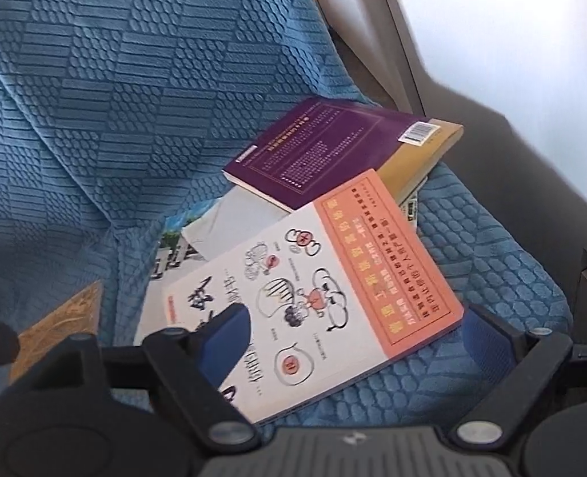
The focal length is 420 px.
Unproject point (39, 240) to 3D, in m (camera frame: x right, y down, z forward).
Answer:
(-0.384, 0.010, 0.555)

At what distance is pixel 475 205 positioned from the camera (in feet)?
0.979

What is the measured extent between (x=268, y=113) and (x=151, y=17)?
183 mm

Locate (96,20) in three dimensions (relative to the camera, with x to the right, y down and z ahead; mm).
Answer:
(-221, -224, 378)

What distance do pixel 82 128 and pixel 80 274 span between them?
192 mm

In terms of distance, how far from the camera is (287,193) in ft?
1.267

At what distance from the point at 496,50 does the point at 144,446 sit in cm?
36.1

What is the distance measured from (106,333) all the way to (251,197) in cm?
21.6

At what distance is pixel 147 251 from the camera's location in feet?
1.542

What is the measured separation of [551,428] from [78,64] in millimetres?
498

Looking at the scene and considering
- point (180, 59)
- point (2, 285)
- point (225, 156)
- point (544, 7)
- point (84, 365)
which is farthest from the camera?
point (2, 285)

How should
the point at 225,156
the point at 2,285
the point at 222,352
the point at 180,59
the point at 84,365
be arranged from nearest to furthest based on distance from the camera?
the point at 84,365 < the point at 222,352 < the point at 180,59 < the point at 225,156 < the point at 2,285

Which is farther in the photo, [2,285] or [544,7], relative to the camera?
[2,285]

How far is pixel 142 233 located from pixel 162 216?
3.2 centimetres

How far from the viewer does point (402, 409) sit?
9.13 inches

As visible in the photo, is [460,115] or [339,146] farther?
[460,115]

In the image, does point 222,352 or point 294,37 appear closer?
point 222,352

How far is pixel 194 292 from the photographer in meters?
0.343

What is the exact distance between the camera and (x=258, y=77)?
18.36 inches

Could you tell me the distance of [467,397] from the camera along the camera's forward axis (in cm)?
21.7

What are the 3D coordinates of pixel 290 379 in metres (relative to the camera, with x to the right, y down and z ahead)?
(-0.004, 0.091, 0.265)

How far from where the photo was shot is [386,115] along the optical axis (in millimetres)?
400

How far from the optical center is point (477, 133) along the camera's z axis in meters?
0.446
